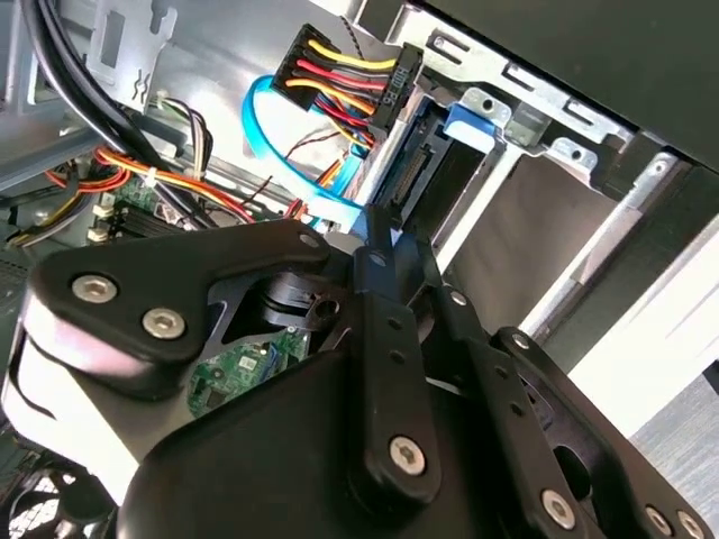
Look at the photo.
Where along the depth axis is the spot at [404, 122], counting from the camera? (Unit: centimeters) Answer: around 15.9 centimeters
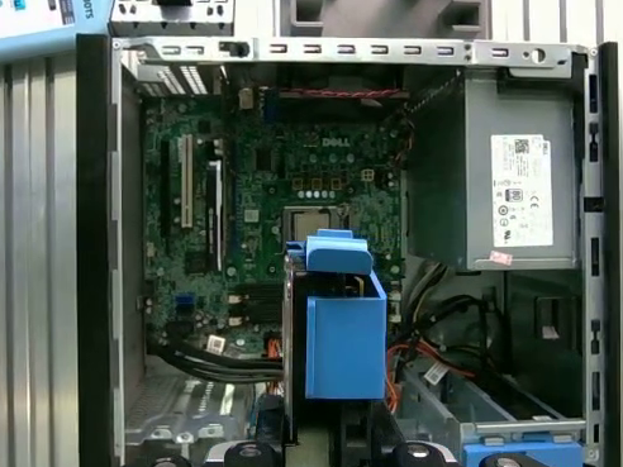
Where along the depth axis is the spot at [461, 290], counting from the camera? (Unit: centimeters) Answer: around 50.1 centimeters
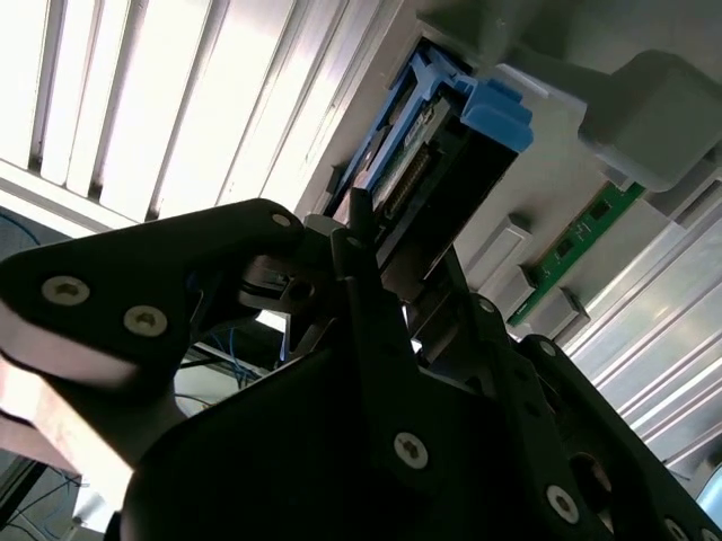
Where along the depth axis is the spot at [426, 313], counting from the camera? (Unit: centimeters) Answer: around 13.2 centimeters
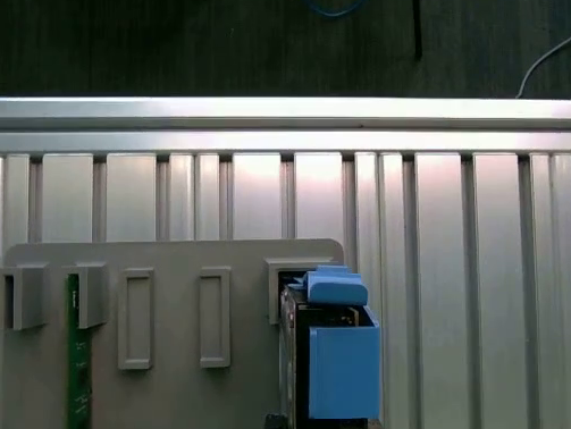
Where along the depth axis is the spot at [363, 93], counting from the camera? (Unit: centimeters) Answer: around 117.3 centimeters
